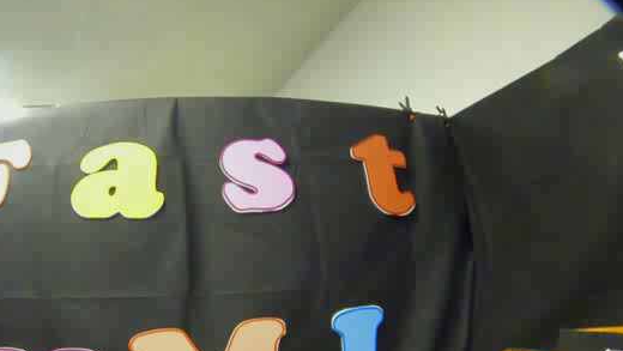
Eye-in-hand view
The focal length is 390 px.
Is the surface at column 230, row 106 farther from the camera than the surface at column 118, row 261? (Y/N)
Answer:
Y.
Estimate the distance from the camera to the surface at column 85, row 96. I need it in cm.
Answer:
216.8
Depth check: which is nearer the camera, the surface at column 228, row 82 or the surface at column 249, row 158?
Answer:
surface at column 249, row 158
Tell me the distance from the camera to the surface at column 4, row 271. I need it in cm.
Answer:
61.0
Measure the straight-line distance from the surface at column 230, row 106 to the surface at column 228, row 82. I need it in cm.
Answer:
151.1
In this picture, how far from the camera is the surface at column 71, row 222 in cm?
Answer:
72.1
